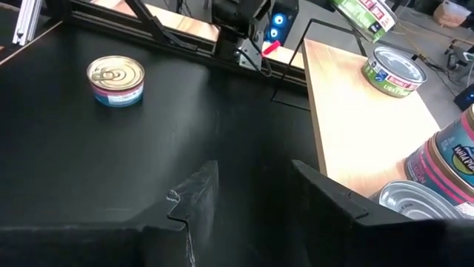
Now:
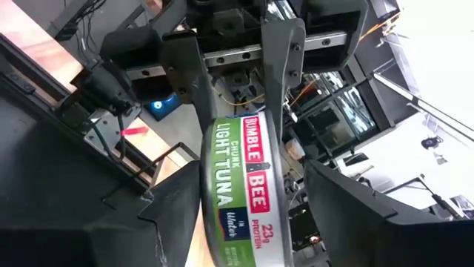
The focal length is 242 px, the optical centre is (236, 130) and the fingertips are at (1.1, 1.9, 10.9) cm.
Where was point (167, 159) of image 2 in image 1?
[307, 41]
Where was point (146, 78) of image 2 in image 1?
out of view
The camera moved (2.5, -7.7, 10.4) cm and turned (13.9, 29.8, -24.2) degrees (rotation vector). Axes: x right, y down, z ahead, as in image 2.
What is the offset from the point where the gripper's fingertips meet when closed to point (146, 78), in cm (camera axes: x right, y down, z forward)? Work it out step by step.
Match in image 1: out of view, so can't triangulate
Estimated depth ≈ 19.8 cm
Right of the camera = (x − centre x) × depth / focal length = (146 − 236) × 19.8 / 242 = -7.4 cm
Down from the camera = (y − centre y) × depth / focal length = (78 − 130) × 19.8 / 242 = -4.3 cm
Offset = (right, down, depth) − fingertips = (-7.4, -4.3, 19.8) − (1.1, 1.9, 10.9) = (-8.5, -6.2, 8.9) cm
Between the fingers? no
